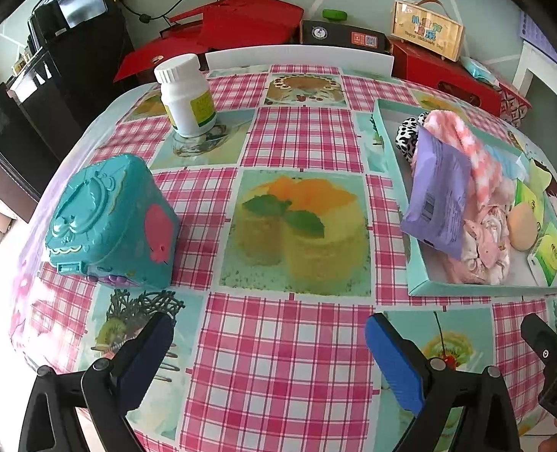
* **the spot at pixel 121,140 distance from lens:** 29 cm
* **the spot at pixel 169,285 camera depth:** 17 cm
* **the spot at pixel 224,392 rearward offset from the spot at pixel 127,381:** 7 cm
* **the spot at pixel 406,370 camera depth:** 6 cm
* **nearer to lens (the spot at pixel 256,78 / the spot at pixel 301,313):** The spot at pixel 301,313
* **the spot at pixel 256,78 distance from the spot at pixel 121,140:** 24 cm
